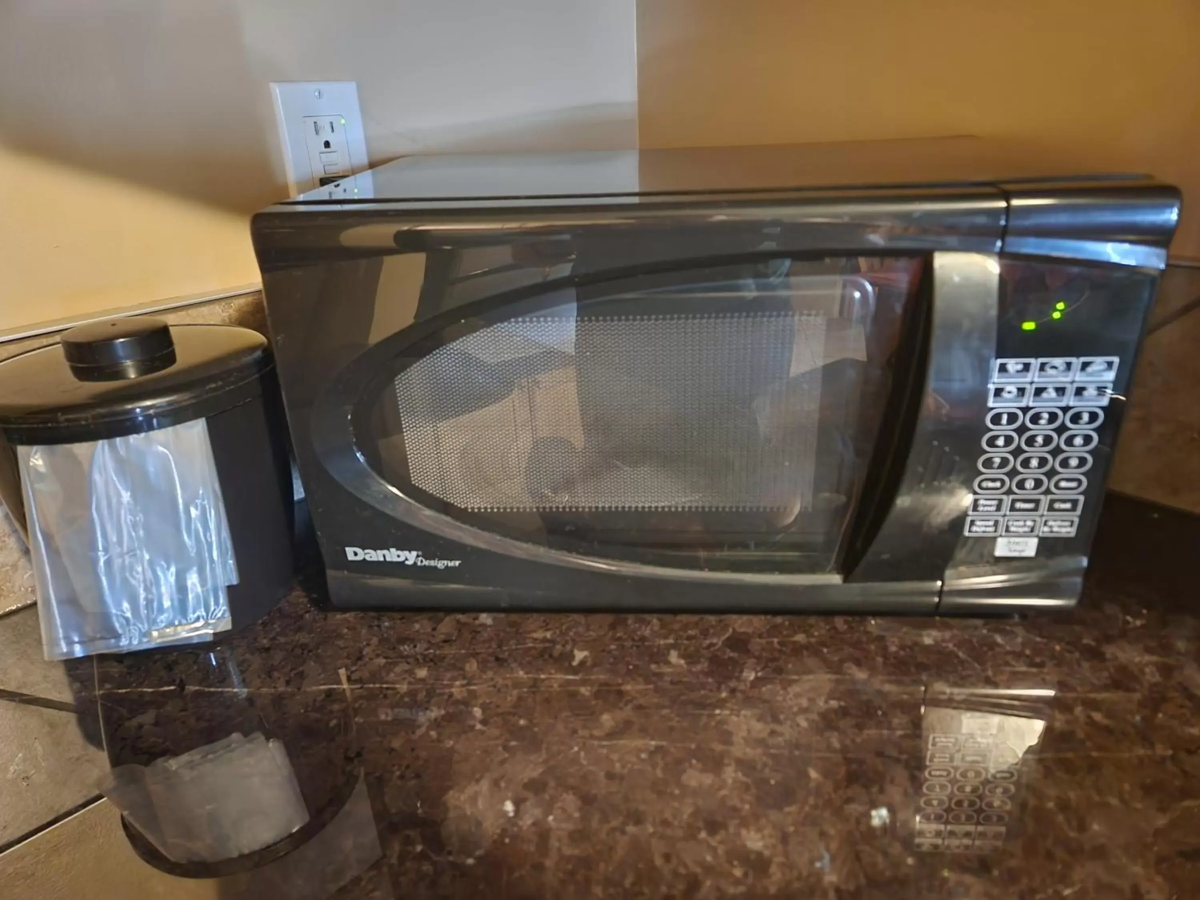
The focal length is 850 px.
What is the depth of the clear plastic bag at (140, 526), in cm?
58.4
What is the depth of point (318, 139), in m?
0.81
